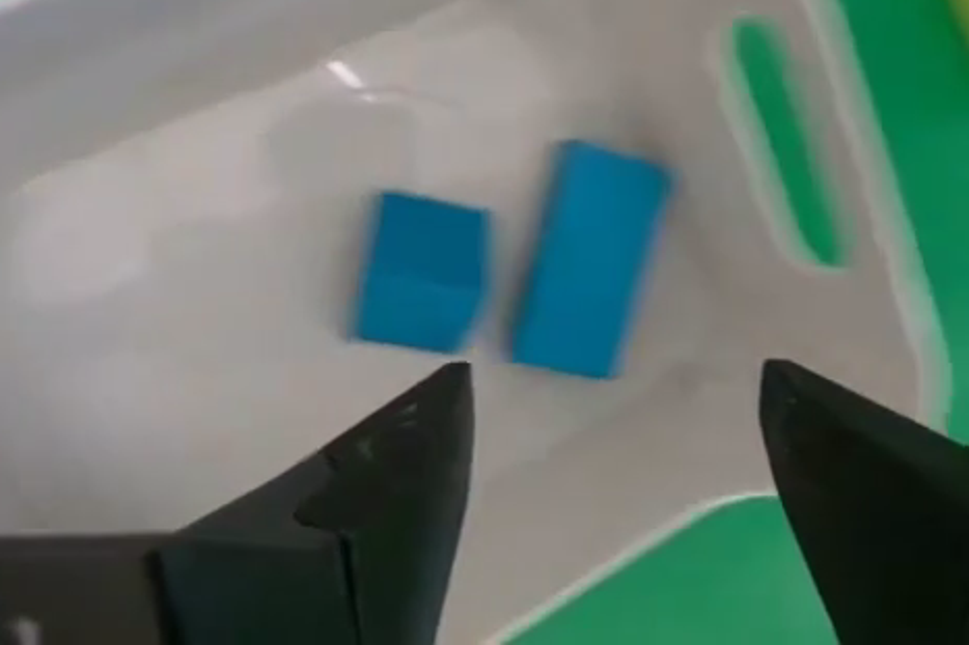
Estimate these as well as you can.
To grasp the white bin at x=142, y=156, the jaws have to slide left.
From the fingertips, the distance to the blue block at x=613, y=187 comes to 8 cm.
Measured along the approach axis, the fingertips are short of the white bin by 6 cm.
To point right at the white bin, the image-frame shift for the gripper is up.
